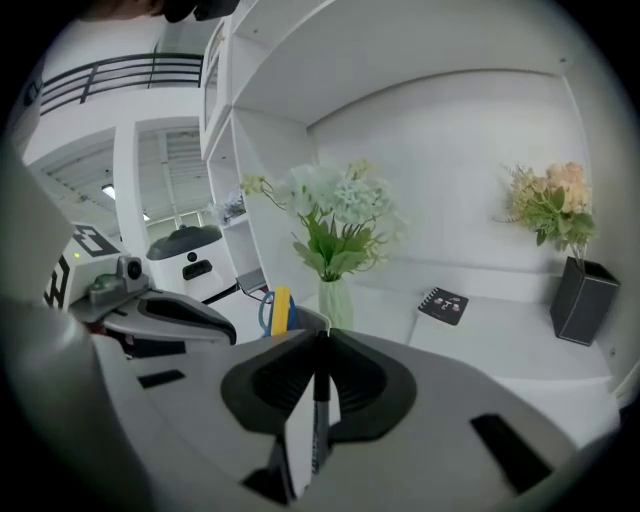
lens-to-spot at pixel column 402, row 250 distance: 0.351 meters
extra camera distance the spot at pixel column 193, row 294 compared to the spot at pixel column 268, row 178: 0.358 meters
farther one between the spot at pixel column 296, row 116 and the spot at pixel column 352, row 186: the spot at pixel column 296, row 116
